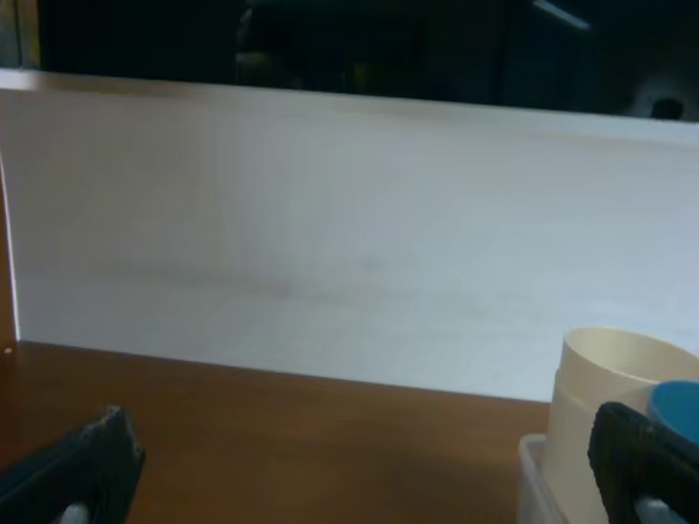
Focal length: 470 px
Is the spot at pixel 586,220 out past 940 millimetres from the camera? no
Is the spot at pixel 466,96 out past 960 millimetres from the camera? no
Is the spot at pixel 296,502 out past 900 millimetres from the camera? no
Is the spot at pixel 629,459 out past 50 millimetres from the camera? yes
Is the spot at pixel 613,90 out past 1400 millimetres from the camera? no
